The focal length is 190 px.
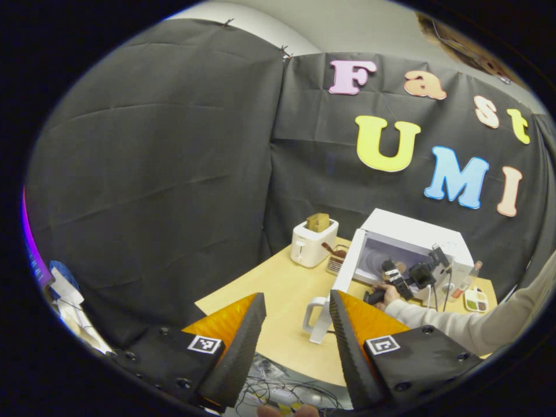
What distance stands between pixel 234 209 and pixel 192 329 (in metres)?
0.946

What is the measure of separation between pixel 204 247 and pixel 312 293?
0.605 meters

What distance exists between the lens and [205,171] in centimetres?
82.2

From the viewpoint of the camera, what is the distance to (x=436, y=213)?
74.7 centimetres

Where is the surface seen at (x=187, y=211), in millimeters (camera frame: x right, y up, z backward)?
(-428, -14, -796)

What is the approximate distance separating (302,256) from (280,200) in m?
0.538

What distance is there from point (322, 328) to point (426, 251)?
413 mm

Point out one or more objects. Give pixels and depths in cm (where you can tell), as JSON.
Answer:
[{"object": "handle", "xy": [309, 310], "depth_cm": 37.6}, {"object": "white microwave oven", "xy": [408, 237], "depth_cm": 49.9}, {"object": "small divided dish", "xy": [475, 301]}, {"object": "pale sleeve", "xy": [483, 327]}]

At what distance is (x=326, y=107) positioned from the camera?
3.009 feet

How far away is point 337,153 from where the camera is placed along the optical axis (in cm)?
95.4

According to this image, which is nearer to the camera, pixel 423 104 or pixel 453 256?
pixel 453 256

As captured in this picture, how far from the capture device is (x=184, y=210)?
0.785 meters

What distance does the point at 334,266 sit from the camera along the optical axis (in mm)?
688

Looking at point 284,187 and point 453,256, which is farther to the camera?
point 284,187

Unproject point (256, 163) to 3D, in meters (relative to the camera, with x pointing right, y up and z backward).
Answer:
(-0.130, 0.298, -1.039)

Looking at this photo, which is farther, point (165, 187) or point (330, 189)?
point (330, 189)

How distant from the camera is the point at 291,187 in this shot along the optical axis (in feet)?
3.721

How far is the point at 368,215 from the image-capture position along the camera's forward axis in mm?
958
